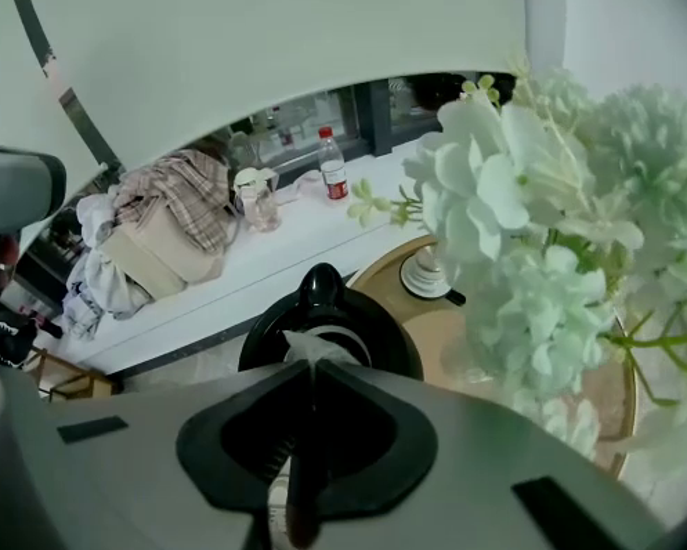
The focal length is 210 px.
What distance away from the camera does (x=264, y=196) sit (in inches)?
20.11

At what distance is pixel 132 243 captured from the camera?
1.108ft

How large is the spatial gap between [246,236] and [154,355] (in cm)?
63.0

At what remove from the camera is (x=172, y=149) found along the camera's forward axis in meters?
0.397

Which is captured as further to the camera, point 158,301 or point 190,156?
point 158,301

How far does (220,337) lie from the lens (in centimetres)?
71.0

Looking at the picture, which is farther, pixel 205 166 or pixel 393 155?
pixel 393 155

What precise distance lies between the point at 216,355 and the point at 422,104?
1641 mm

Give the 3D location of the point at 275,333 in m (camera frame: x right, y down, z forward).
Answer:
(-0.047, 0.043, 0.142)

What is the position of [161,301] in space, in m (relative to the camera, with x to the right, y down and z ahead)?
(-0.547, 0.095, 0.492)

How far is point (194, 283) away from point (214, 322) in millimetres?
179

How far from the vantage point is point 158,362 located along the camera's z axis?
0.650m

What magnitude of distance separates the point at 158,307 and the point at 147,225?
1.032 ft

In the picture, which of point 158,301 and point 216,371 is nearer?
point 158,301

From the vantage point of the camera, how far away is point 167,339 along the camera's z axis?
58.0 cm

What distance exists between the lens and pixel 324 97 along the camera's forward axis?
0.711 m

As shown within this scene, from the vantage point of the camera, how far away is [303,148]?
819mm

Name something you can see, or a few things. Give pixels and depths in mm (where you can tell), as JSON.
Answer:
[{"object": "teapot", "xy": [271, 332], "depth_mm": 141}, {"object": "white tea bag", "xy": [308, 346]}]
